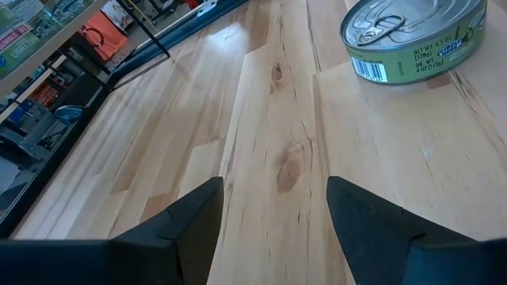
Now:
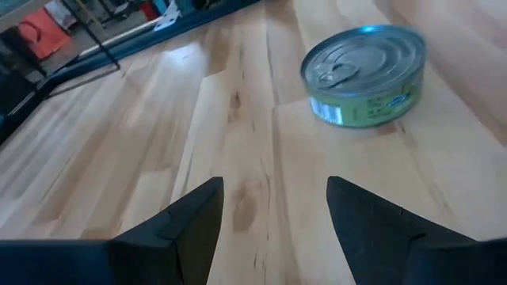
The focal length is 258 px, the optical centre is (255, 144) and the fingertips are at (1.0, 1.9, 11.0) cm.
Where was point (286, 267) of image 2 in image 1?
[329, 222]
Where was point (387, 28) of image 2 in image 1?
out of view
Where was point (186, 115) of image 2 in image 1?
[230, 91]
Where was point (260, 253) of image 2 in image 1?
[303, 210]
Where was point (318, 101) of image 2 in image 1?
[360, 60]
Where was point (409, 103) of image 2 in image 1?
[467, 49]
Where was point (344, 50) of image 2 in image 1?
[390, 1]
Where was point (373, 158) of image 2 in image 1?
[423, 113]
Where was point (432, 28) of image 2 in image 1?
out of view
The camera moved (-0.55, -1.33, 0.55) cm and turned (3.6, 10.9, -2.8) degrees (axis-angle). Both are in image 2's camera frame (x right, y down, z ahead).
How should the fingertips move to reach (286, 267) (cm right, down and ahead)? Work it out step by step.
In image 1: (329, 222)
Lens distortion: small
With the camera's turn undone = (329, 222) rotated by (-3.6, -10.9, 2.8) degrees = (275, 239)
Disparity in y = 239 - 267 = -28 px
Pixels from centre = 239 - 144 = 95 px
Depth = (focal length × move down - pixels from centre × move ahead) / disparity = (258 × (-1.33) - 95 × 0.55) / (-28) = (-343.14 - 52.25) / (-28) = -395.39 / (-28) = 14.1 cm
Right of the camera = (x - centre x) × depth / focal length = (286 - 255) × 14.1 / 258 = 1.7 cm
Down from the camera = (y - centre y) × depth / focal length = (267 - 144) × 14.1 / 258 = 6.7 cm
Offset = (right, down, depth) - fingertips = (1.7, 6.7, 14.1) - (1.0, 1.9, 11.0) = (0.7, 4.8, 3.1) cm
Between the fingers? no
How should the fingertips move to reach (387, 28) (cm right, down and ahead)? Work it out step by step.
In image 1: out of view, so can't triangulate
Depth by eye ≈ 19.2 cm
Right of the camera ≈ 10.0 cm
Down from the camera ≈ -8.8 cm
Offset = (right, down, depth) - fingertips = (10.0, -8.8, 19.2) - (1.0, 1.9, 11.0) = (9.0, -10.7, 8.2) cm
Between the fingers? no
